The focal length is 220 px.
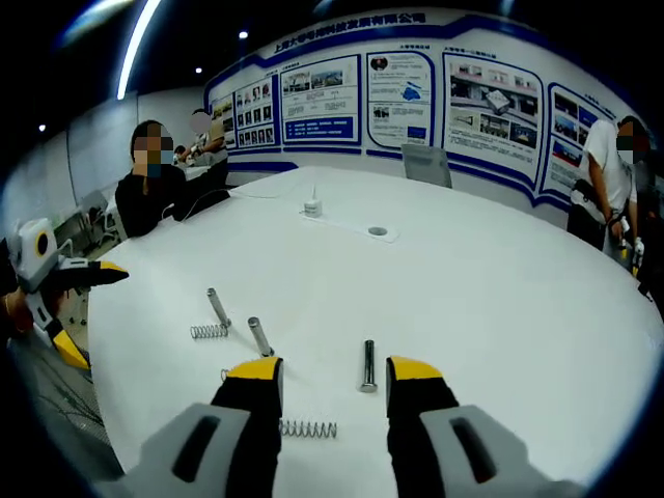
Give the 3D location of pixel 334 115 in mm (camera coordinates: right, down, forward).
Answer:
(-17, -1568, 2064)

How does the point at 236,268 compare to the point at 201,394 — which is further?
the point at 236,268

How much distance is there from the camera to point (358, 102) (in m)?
1.839

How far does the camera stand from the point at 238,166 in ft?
11.347

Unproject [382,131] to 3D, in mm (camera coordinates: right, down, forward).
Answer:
(463, -1259, 1896)

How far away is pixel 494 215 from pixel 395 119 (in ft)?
5.400

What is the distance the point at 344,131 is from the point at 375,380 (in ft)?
7.997

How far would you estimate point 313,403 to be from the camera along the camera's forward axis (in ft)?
0.561

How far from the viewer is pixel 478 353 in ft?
0.663

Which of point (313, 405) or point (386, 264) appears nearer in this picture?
point (313, 405)

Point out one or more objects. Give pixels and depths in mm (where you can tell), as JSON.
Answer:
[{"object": "spring", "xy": [308, 427], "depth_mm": 148}, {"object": "seated person", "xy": [157, 176]}]

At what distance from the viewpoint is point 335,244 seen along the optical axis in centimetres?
41.9

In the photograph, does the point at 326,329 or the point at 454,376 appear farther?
the point at 326,329

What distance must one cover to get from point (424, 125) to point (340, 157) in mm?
1035

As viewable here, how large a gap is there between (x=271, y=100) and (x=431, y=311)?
3.230 metres

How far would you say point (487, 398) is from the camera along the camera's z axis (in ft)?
0.495

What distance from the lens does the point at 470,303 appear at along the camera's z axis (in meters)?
0.273

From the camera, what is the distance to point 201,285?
0.310 m
